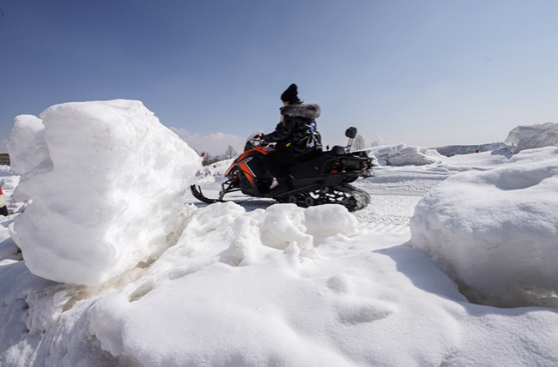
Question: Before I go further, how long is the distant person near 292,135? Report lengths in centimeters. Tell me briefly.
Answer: 170cm end to end.

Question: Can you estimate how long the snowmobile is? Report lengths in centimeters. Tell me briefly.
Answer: Somewhere around 283cm.

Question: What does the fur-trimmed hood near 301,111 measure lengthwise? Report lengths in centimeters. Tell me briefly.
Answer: close to 60cm

